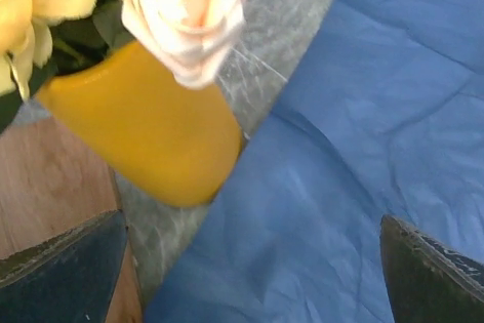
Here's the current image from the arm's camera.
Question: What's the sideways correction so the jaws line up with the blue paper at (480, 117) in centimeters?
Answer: 23.0 centimetres right.

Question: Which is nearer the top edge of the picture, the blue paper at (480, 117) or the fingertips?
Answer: The blue paper at (480, 117).

